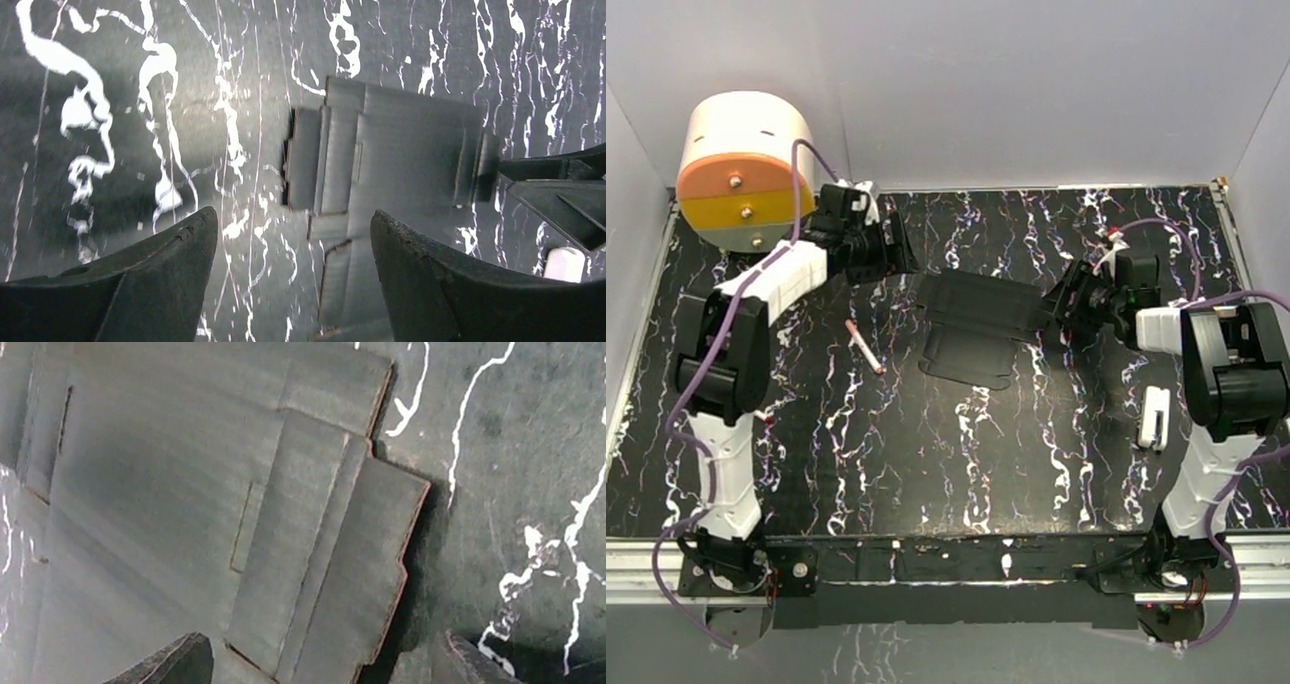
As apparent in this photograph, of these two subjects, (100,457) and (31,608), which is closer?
(100,457)

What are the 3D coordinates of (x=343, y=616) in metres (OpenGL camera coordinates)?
(0.012, -0.030, -0.169)

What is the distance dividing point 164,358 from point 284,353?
0.061 meters

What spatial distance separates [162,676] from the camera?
0.113 metres

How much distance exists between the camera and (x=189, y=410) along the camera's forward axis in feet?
0.719

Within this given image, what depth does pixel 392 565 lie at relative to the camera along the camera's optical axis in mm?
157

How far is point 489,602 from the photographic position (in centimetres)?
14.1

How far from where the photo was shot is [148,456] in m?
0.236

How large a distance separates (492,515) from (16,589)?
0.856 feet

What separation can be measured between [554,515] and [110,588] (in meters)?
0.186

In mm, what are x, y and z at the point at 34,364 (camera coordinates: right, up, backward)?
(-124, 68, -297)

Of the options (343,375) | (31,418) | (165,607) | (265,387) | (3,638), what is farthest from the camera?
(3,638)

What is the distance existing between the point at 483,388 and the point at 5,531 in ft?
0.881

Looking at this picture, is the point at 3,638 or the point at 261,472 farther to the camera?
the point at 3,638

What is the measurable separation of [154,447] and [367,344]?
0.328 feet

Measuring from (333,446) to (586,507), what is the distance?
0.238ft

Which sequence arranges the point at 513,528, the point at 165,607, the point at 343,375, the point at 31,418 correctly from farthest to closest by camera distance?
the point at 31,418 > the point at 165,607 > the point at 343,375 > the point at 513,528

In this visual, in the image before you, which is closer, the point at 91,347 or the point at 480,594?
the point at 480,594

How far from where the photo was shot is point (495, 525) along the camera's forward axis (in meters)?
0.141

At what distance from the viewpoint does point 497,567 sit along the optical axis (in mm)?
140

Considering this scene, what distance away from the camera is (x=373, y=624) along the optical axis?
0.161 metres

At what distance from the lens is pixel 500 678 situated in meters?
0.104

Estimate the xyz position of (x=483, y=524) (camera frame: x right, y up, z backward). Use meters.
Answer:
(0.044, -0.003, -0.143)
